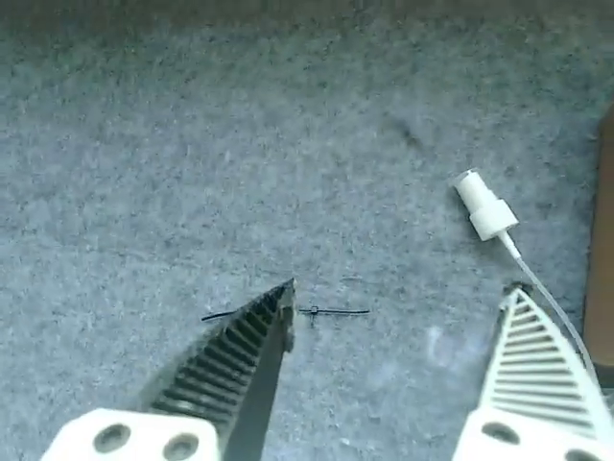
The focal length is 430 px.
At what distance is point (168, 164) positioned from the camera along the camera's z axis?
31.2 centimetres

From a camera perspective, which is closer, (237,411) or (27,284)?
(237,411)

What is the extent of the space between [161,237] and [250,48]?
0.151 metres

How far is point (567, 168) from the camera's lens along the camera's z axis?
0.868 ft

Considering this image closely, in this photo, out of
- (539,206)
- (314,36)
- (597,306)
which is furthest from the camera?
(314,36)

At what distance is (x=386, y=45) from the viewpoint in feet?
0.986

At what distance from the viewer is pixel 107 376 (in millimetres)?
290

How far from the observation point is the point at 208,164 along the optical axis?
0.306m

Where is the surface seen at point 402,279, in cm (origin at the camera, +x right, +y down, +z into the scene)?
(5.9, 3.1, 26.9)

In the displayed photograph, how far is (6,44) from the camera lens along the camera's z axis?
0.360 m

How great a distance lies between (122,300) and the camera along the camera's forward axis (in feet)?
0.979

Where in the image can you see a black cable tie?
(327, 312)

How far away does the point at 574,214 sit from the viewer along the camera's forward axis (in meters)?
0.259

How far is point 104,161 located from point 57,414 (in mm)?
178

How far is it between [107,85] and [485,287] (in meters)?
0.306

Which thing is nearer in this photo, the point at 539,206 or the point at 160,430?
the point at 160,430

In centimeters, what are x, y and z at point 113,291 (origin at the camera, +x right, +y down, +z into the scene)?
(-13.3, 4.2, 30.1)

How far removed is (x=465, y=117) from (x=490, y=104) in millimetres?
18
